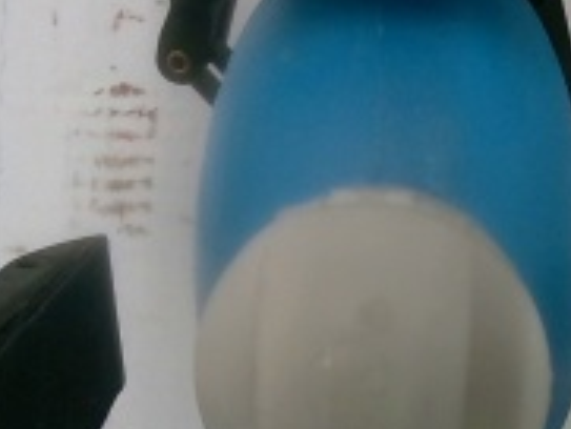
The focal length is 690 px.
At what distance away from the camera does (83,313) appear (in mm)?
108

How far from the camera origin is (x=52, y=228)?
34.2 centimetres

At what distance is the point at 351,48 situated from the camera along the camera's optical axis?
71mm

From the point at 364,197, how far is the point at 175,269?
28.1 centimetres

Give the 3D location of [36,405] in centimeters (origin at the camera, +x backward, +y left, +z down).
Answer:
(-9.3, 3.3, 2.5)

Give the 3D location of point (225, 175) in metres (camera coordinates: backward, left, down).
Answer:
(-0.075, 0.006, -0.004)

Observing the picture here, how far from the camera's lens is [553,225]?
0.070 metres

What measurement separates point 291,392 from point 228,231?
0.021m

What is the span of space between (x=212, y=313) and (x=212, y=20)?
8.2 cm

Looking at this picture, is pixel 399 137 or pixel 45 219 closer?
pixel 399 137

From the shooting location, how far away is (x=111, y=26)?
32.9 cm

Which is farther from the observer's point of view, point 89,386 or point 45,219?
point 45,219

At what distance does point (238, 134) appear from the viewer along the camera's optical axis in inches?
2.98

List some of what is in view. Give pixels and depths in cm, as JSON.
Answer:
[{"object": "white cap", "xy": [373, 376], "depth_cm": 5.2}]

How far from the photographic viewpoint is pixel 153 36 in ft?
1.070

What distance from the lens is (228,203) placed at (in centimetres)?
7.2

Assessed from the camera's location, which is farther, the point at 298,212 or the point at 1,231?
the point at 1,231

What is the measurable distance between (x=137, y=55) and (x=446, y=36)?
0.908 ft
